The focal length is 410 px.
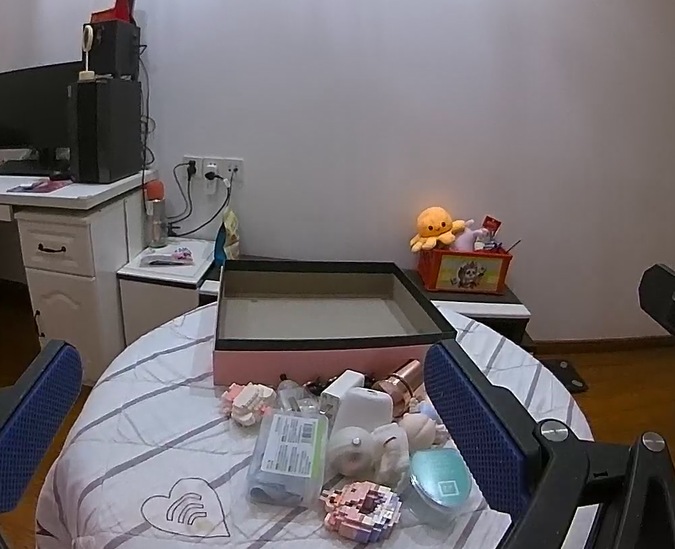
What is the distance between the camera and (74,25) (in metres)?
1.273

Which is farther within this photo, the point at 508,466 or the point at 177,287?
the point at 177,287

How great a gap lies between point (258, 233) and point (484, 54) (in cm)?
118.2

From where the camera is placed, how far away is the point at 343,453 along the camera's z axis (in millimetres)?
324

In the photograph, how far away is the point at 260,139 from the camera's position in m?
1.507

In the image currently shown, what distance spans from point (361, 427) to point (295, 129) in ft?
4.434

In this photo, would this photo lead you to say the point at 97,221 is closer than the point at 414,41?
Yes

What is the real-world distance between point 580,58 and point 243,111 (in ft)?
4.915

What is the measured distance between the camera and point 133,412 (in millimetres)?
357

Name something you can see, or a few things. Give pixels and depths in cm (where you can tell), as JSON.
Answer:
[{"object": "rose-gold metal cup", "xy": [402, 379], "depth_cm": 42.2}, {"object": "white charger", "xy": [343, 389], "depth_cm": 40.4}, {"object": "open pink box", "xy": [313, 363], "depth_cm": 44.6}, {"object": "clear plastic case", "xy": [286, 457]}, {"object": "teal round container", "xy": [443, 487], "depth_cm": 29.6}]

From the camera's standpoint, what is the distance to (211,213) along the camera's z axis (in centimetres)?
158.8

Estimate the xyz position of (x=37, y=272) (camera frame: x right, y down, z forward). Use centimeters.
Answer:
(-97.6, 1.8, 110.7)

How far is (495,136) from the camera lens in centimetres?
153.3

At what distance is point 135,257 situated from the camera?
1387 mm

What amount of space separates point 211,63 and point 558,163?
1510 mm

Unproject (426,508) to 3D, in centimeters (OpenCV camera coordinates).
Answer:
(8.4, 19.7, 30.6)

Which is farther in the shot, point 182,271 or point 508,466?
point 182,271

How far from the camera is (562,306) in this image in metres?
1.820
